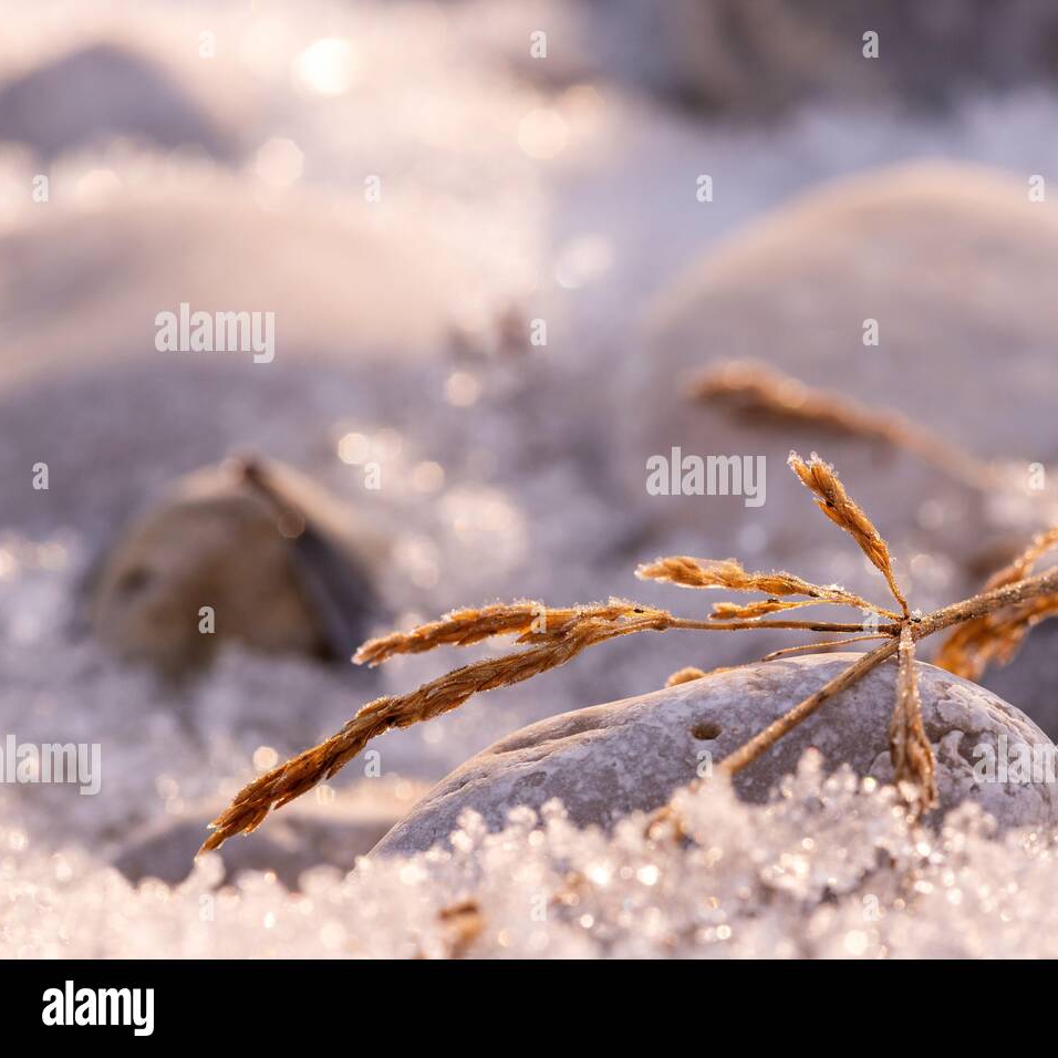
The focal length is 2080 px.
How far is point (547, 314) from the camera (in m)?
0.421
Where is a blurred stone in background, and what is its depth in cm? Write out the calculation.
Position in the image: (235, 570)
Edge pixels: (91, 590), (370, 553)
Span in the image = sqrt((370 - 91)^2 + (590 - 553)^2) = 281 px
Physical span ≈ 4.3 cm
Distance from the camera = focal length * physical span / span in the image = 2080 * 4.3 / 281 = 31.8 cm
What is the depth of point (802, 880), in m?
0.183
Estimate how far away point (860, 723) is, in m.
0.197
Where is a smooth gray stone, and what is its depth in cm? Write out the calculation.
Position in the image: (724, 722)
Edge pixels: (395, 825), (1035, 727)
Span in the image = sqrt((1035 - 395)^2 + (825 - 727)^2) = 647 px
Physical span ≈ 6.2 cm
Distance from the camera = focal length * physical span / span in the image = 2080 * 6.2 / 647 = 19.9 cm
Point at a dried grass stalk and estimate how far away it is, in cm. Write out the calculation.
Position in the image: (404, 717)
Edge pixels: (201, 847), (654, 618)
Span in the image = sqrt((654 - 201)^2 + (847 - 618)^2) = 508 px
Physical span ≈ 4.7 cm
Distance from the camera = focal length * physical span / span in the image = 2080 * 4.7 / 508 = 19.2 cm
